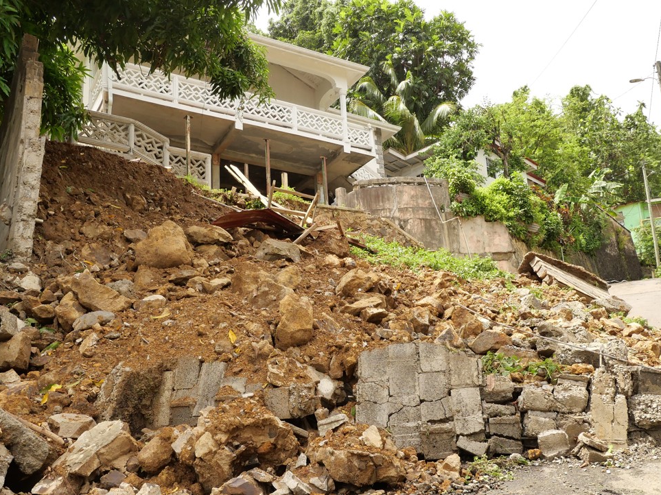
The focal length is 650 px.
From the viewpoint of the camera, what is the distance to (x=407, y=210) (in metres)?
14.9

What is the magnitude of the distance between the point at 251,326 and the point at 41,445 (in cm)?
220

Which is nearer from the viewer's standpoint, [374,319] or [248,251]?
[374,319]

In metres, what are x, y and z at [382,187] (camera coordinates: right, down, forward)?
(1.22, -1.40, 15.08)

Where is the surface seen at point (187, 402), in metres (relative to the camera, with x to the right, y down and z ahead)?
(-1.22, 1.32, 5.52)

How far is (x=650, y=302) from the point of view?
14127mm

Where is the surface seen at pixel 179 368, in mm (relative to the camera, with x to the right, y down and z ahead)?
(-1320, 1060, 5665)

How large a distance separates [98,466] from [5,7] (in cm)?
533

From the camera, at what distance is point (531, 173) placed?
78.2ft

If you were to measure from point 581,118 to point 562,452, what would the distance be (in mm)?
26967

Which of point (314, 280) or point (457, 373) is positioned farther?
point (314, 280)

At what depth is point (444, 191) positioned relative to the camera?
1558 centimetres

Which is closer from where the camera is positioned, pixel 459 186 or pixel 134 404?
pixel 134 404

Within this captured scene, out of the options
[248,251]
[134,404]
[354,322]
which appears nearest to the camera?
[134,404]

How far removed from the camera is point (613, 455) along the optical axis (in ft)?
17.8

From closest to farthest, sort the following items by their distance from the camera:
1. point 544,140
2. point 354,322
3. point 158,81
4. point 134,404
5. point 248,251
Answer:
1. point 134,404
2. point 354,322
3. point 248,251
4. point 158,81
5. point 544,140

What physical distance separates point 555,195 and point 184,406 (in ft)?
58.2

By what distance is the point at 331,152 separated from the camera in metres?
17.3

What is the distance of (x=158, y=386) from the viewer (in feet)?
18.4

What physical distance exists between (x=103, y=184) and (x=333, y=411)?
5337mm

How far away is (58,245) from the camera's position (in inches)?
303

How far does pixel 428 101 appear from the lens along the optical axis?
2624 cm

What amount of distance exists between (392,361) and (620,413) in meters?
2.04
